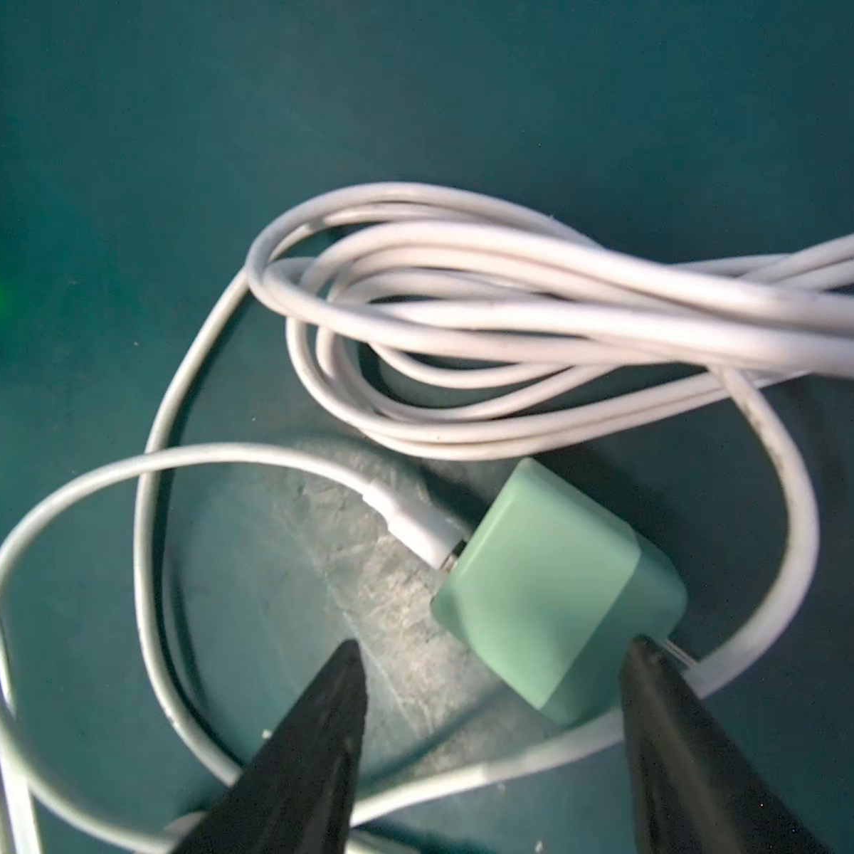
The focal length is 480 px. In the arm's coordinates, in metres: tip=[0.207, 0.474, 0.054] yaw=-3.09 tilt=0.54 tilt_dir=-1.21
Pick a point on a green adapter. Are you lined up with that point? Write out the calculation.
Green adapter: at (548, 590)
Where the gripper would land: (517, 650)
Gap right in the picture ≈ 0.007 m
Gap up in the picture ≈ 0.013 m
Picture right, in the arm's axes = (cos(yaw), sin(yaw)) = (cos(-3.09), sin(-3.09)) = (-0.999, -0.052)
Picture up, in the arm's axes = (-sin(yaw), cos(yaw)) = (0.052, -0.999)
Move = gap right × picture right + gap up × picture up = 0.007 × (-0.999, -0.052) + 0.013 × (0.052, -0.999) = (-0.006, -0.013) m
New position = tip + move = (0.207, 0.474) + (-0.006, -0.013) = (0.201, 0.461) m
Length of the move = √((-0.006)² + (-0.013)²) = 0.014 m
Lined up (within 0.02 m)? 0.014 < 0.02, so yes
